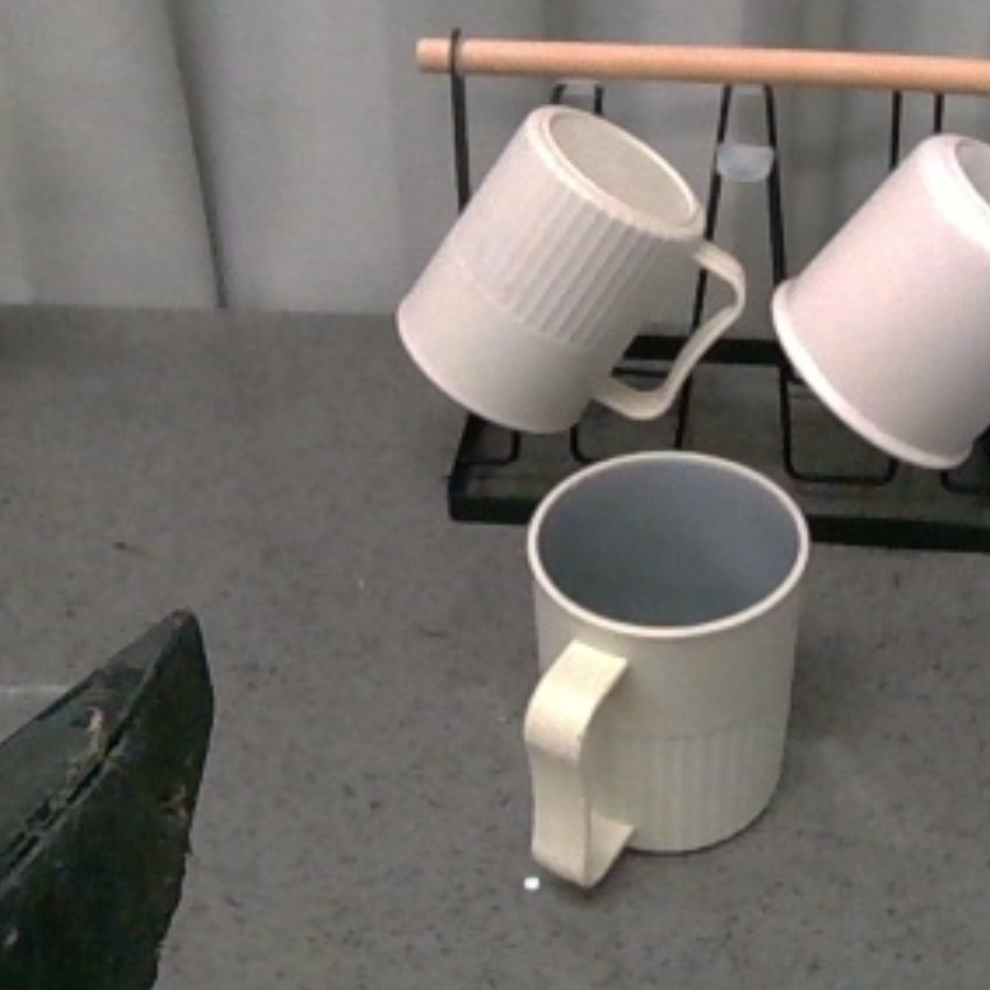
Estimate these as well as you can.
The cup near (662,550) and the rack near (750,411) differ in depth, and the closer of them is the cup.
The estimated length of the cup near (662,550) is 0.121 m.
